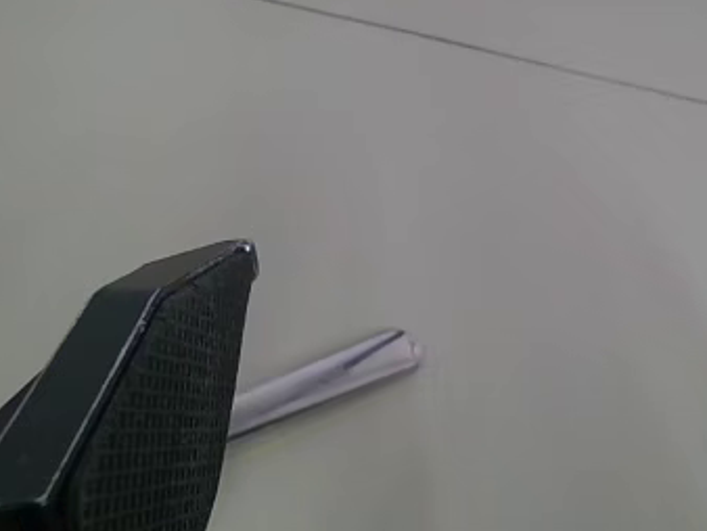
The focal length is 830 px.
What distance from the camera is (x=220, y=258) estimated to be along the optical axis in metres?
0.094

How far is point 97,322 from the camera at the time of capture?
7.5 centimetres

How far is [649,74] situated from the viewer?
355 mm

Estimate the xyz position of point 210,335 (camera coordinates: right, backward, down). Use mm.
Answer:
(-15, -88, 7)

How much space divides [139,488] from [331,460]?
114mm

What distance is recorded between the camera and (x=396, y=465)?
184mm

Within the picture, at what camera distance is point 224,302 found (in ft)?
0.306

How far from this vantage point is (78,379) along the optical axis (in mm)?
68

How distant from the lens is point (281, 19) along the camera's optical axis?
0.314 m

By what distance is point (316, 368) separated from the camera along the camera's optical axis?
19.7cm

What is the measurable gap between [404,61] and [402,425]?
0.167 meters

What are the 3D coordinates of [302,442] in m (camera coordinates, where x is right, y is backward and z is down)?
(-0.011, -0.183, 0.038)

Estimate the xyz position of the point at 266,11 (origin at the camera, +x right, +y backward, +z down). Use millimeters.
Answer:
(-33, -315, -98)

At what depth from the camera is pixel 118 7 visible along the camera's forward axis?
29.6 centimetres
